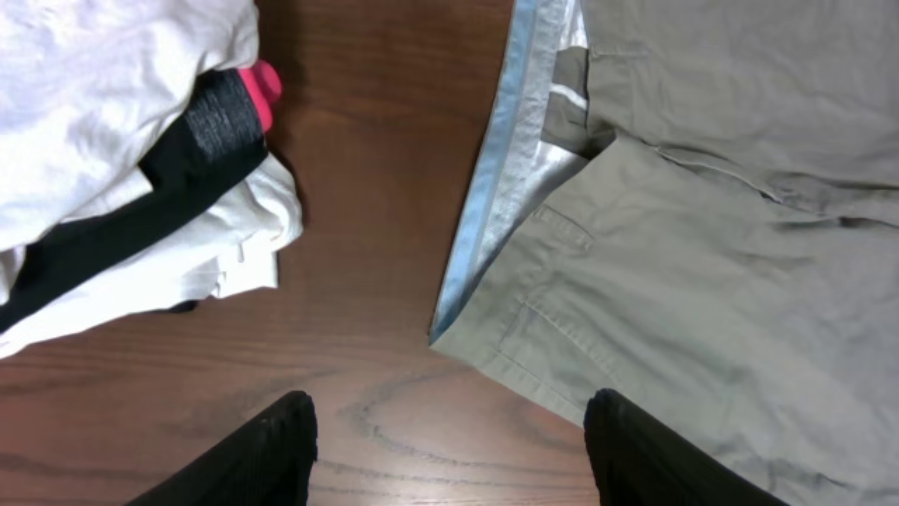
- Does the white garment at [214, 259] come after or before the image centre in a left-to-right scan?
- Before.
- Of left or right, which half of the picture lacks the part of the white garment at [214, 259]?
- Right.
